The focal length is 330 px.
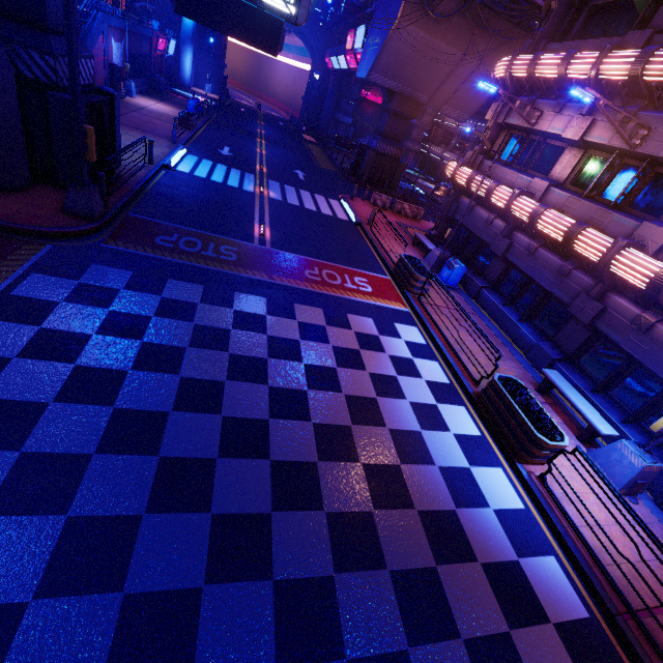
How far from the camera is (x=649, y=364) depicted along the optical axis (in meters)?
9.14

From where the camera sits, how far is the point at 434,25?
2319 centimetres

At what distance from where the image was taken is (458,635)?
4.82 m

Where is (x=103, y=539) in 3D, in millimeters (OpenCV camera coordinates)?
(-2988, 2717, 4336)

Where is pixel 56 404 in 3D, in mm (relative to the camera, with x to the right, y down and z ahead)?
(-4576, 1215, 5516)

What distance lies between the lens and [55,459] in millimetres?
4875

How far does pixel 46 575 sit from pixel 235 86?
92479mm

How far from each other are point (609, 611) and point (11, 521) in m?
9.29

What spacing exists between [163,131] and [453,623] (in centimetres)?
2711

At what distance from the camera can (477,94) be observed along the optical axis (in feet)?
90.3

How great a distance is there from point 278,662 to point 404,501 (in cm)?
313

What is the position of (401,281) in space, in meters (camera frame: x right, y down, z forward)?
(3.07, -2.20, 14.54)

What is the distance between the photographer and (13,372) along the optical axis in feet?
18.7

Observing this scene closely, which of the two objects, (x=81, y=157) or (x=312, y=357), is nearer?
(x=312, y=357)

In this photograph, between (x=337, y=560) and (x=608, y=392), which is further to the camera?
(x=608, y=392)

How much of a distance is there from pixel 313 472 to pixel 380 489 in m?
1.34

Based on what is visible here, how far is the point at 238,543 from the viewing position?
4812 millimetres

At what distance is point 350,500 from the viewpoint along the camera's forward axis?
591 cm

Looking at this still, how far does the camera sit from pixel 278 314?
9.75 meters

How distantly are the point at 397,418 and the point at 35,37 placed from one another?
1437 cm

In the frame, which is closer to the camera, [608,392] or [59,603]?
[59,603]

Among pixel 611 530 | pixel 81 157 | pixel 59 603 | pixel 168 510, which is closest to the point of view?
pixel 59 603

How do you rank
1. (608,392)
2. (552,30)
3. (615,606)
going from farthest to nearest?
(552,30)
(608,392)
(615,606)
